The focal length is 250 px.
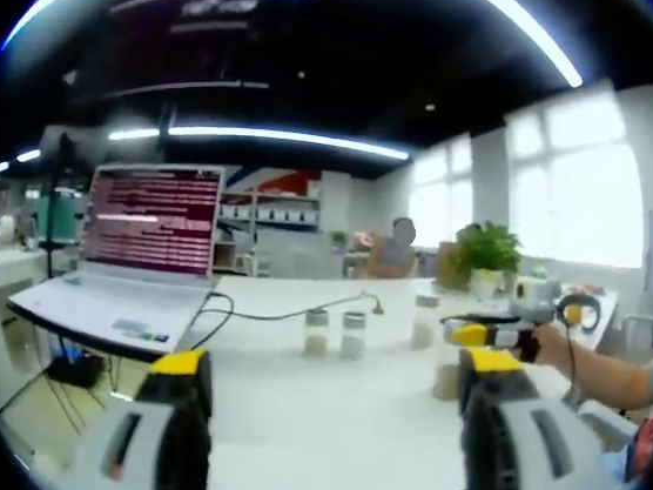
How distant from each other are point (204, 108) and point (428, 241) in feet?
13.782

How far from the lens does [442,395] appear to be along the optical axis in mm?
301

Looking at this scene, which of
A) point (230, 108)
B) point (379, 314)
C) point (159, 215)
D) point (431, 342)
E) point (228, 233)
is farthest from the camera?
point (228, 233)

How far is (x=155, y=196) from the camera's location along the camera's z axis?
417mm

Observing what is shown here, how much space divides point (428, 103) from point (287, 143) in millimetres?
3275

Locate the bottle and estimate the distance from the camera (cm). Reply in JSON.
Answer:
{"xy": [448, 375], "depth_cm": 30.4}

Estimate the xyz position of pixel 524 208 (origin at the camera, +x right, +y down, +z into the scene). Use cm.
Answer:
(224.1, -41.6, 209.0)

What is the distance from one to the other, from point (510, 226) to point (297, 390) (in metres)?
2.993

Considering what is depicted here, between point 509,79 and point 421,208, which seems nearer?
point 509,79

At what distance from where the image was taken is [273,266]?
5.518 feet

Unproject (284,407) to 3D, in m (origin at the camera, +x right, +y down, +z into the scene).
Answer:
(-0.061, 0.226, 0.284)

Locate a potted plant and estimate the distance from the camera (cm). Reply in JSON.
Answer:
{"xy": [489, 254], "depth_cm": 96.3}

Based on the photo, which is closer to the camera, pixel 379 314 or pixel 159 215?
pixel 159 215

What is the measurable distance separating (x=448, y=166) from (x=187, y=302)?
4.022 meters

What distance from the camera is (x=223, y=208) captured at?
507.1 centimetres

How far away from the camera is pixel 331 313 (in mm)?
749

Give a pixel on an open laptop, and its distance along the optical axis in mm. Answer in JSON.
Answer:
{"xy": [148, 236], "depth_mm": 401}

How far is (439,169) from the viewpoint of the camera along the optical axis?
3656mm

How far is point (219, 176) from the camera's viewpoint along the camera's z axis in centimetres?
46.5

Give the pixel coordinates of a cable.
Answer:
(273, 317)

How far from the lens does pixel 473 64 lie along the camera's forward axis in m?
1.628
